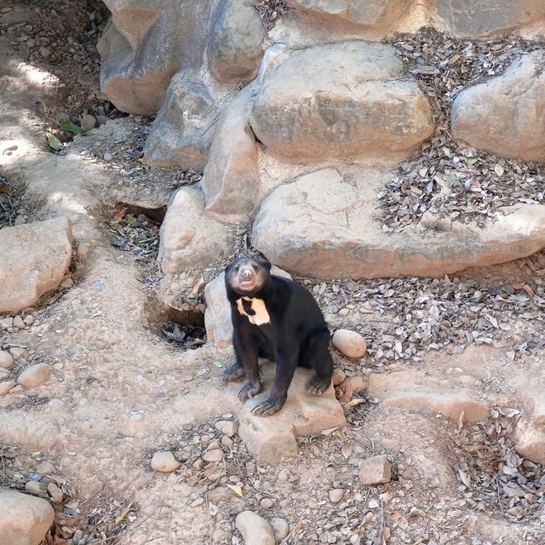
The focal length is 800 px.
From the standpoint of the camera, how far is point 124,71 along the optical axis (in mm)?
8875

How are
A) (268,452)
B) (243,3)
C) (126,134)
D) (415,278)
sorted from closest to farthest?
(268,452), (415,278), (243,3), (126,134)

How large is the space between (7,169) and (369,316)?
428 cm

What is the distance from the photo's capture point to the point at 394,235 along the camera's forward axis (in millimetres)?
6355

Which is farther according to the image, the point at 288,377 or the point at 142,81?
the point at 142,81

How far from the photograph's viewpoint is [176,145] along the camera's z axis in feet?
26.6

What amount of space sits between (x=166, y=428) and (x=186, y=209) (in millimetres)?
2424

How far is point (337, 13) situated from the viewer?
271 inches

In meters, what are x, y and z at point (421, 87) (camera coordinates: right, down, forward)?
(1.24, -1.55, 6.70)

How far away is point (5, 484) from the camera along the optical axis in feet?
16.6

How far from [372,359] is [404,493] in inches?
47.2

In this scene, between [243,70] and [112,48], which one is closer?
[243,70]

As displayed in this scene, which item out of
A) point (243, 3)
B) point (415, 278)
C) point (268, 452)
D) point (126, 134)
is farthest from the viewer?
point (126, 134)

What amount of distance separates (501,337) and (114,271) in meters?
3.25

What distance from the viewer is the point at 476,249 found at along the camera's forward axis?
243 inches

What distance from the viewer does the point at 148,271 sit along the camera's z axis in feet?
23.4

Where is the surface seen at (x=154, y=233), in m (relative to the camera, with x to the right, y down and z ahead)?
(-1.14, -0.37, 7.71)

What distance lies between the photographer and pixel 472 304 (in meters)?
6.13

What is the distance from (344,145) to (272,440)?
9.08ft

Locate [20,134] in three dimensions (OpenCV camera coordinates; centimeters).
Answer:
(-273, -149, 870)

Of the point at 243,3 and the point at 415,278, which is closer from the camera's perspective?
the point at 415,278

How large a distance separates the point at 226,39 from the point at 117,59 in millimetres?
2116

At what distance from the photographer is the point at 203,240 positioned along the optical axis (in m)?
7.02
